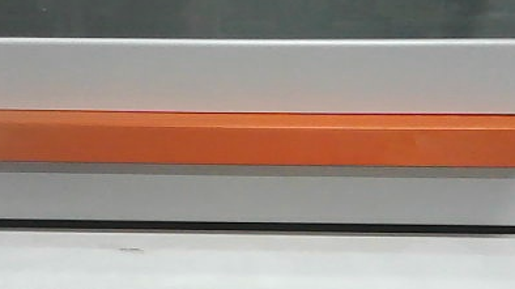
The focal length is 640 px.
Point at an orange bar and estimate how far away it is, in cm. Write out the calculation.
Position in the image: (201, 137)
Edges: (207, 164), (208, 113)
Size in pixels = sqrt((208 - 207)^2 + (164 - 113)^2) = 51 px
Real size ≈ 2.8 cm
Distance = focal length * real size / size in pixels = 640 * 2.8 / 51 = 35.1 cm
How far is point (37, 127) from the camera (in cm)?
34.2
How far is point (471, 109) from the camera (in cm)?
35.1
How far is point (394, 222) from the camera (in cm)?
38.6
